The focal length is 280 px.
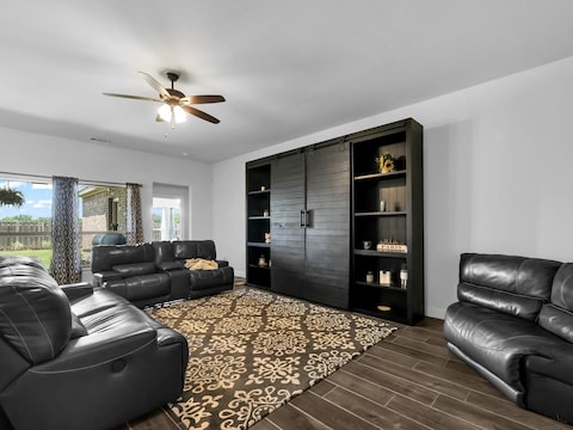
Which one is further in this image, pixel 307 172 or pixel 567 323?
pixel 307 172

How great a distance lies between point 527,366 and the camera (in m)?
1.62

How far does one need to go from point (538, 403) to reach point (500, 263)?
3.68 ft

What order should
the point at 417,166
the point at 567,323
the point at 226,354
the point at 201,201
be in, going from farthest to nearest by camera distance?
the point at 201,201 → the point at 417,166 → the point at 226,354 → the point at 567,323

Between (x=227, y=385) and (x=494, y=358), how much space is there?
6.26 ft

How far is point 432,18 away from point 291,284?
3.74 m

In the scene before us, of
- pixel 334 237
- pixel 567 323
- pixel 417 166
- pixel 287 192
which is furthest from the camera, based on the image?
pixel 287 192

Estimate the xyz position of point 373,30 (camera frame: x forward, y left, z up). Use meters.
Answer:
(2.23, -0.73, 1.52)

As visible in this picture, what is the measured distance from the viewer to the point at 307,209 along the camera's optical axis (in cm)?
428

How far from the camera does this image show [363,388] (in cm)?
200

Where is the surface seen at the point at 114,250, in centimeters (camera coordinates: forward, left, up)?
(462, 262, -54)

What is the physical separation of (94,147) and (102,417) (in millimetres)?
5439

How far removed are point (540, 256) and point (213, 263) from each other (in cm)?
455

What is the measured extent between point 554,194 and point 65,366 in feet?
13.3

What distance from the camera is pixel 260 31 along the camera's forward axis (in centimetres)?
233

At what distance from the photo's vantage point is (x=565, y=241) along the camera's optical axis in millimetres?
2425

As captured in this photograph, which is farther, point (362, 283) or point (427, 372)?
point (362, 283)

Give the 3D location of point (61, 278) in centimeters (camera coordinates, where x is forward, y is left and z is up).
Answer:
(533, 387, -112)

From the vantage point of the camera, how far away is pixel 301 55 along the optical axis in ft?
8.63

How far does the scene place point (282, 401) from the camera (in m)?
1.90

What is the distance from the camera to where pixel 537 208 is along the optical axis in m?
2.59

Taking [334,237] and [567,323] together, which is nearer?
[567,323]

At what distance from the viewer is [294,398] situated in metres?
1.94
